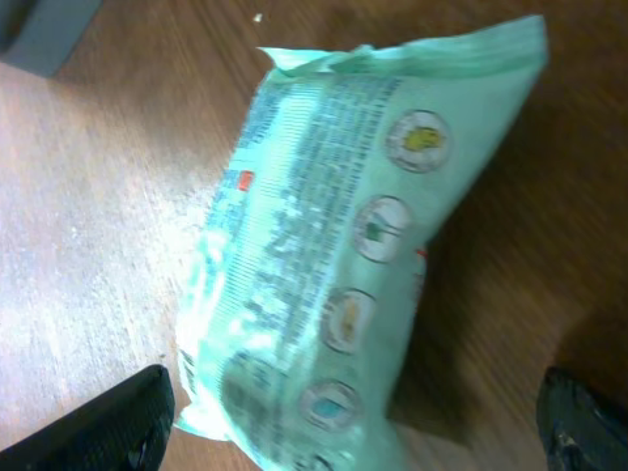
<question>Find which of the point at (258,406) and the point at (55,380) lies farther from the camera.</question>
<answer>It's the point at (55,380).</answer>
<question>Estimate the distance between the camera and the point at (291,390). No need to be exact.</question>
<answer>Depth: 0.09 m.</answer>
<question>What's the distance to the point at (563,271) from the camera position? No need to be exact.</question>
<answer>Looks like 0.10 m.</answer>
